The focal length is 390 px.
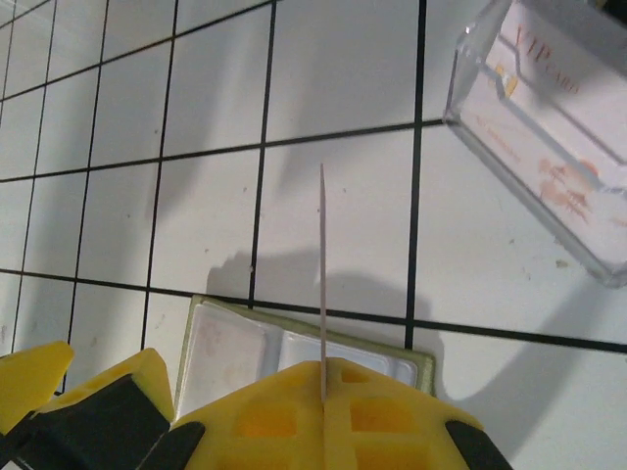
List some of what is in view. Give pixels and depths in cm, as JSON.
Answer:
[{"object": "open card holder", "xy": [235, 343], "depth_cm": 24.2}]

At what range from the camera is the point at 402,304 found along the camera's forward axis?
192mm

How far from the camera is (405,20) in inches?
8.17

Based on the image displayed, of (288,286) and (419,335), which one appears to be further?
(288,286)

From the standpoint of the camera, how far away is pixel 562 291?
0.522ft

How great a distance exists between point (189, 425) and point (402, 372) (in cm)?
14.1

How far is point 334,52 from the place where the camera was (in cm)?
22.8

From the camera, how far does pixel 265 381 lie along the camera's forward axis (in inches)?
3.07

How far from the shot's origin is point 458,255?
0.595 ft

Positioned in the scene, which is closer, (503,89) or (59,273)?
(503,89)

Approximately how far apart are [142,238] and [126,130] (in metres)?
0.10

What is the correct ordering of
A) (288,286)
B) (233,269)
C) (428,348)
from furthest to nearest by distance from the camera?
(233,269) → (288,286) → (428,348)

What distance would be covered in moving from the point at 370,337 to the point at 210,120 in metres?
0.19

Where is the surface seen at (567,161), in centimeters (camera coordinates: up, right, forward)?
(2.9, 9.4, 14.1)

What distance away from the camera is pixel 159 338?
0.913 ft

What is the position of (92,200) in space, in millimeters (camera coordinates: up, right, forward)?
(34, -195, 340)

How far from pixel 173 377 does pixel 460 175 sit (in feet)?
0.74

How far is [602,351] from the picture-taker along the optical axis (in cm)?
15.0
